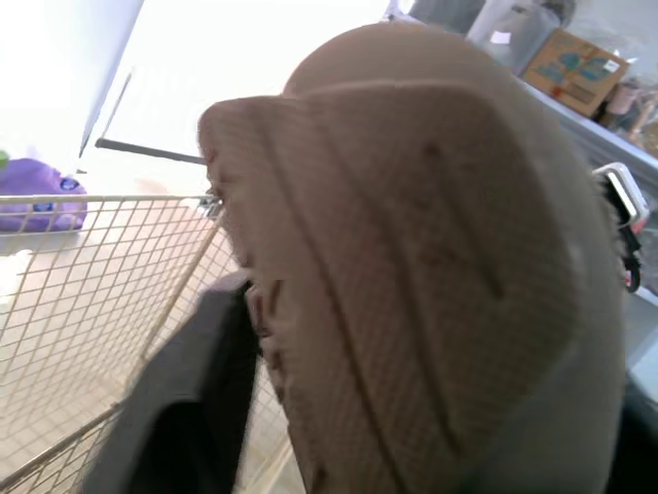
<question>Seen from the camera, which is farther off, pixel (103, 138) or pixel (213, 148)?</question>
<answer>pixel (103, 138)</answer>
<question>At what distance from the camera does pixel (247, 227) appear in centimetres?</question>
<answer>roughly 6.9 cm</answer>
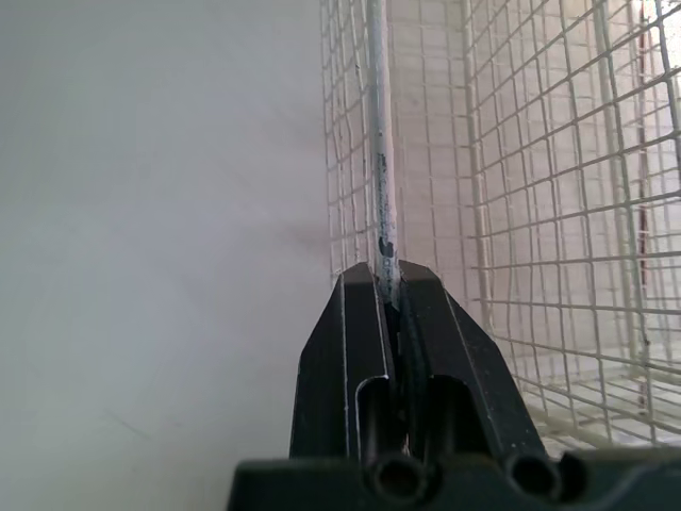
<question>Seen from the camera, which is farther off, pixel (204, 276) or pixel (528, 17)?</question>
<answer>pixel (528, 17)</answer>
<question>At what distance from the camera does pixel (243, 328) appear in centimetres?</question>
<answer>roughly 17.7 cm</answer>
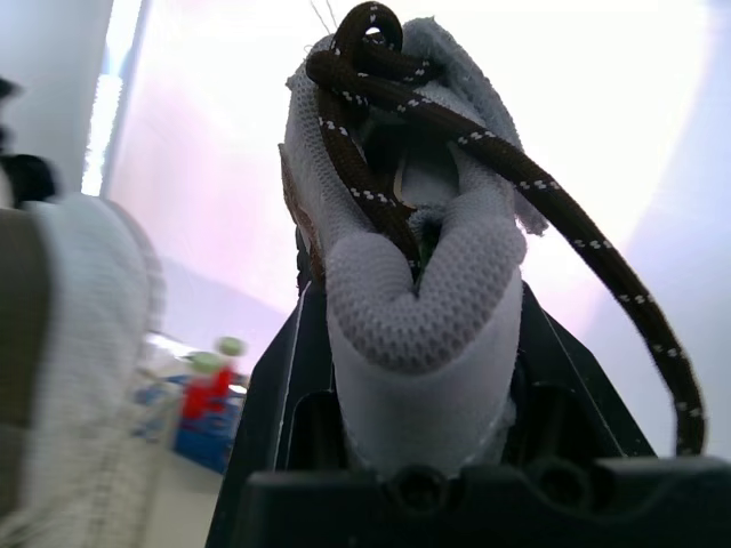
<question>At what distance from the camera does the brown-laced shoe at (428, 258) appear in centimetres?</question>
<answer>roughly 6.6 cm</answer>
